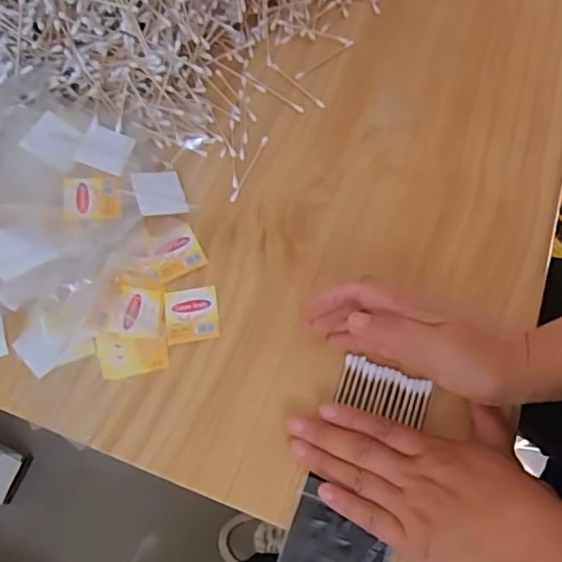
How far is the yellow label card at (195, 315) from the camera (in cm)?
40.1
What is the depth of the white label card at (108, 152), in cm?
44.8
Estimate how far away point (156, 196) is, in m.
0.437
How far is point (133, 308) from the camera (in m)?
0.399
